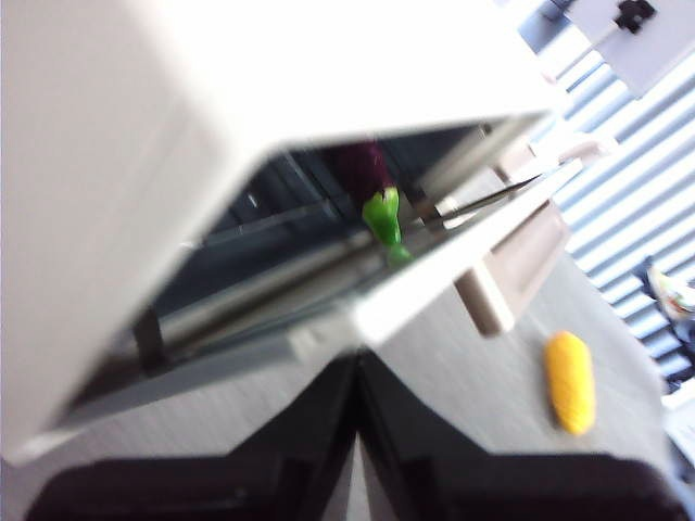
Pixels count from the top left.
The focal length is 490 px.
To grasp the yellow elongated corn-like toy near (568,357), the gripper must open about 45 millimeters.
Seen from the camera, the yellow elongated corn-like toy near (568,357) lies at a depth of 546 millimeters.
